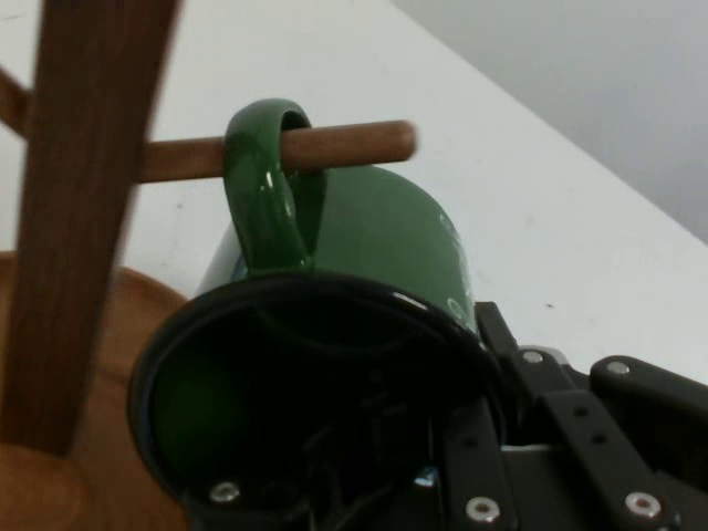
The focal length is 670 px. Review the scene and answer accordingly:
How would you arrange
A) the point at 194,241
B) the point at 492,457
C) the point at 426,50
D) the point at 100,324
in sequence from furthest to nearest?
1. the point at 426,50
2. the point at 194,241
3. the point at 100,324
4. the point at 492,457

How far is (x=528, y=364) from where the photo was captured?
0.149 m

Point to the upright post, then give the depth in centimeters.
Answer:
[89,198], 14.8 centimeters

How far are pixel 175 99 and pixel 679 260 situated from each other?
0.373 meters

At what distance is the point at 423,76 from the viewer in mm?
545

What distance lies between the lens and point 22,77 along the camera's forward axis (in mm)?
367

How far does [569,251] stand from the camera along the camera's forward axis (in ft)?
1.490

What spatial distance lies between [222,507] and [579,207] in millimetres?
441

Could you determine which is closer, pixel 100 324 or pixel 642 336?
pixel 100 324

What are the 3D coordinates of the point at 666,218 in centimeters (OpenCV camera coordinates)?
(24.6, -3.7, 53.4)

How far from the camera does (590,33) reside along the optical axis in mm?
808

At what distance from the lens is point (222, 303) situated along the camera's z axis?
13.5 cm

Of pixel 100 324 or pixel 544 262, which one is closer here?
pixel 100 324

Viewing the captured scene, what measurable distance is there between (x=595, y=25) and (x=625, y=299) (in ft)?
1.593

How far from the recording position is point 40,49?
126mm

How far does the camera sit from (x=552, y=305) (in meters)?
0.408

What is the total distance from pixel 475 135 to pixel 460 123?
15 millimetres

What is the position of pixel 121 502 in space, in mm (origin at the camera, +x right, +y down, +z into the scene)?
(-77, 79, 222)

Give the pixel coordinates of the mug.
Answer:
(333, 365)
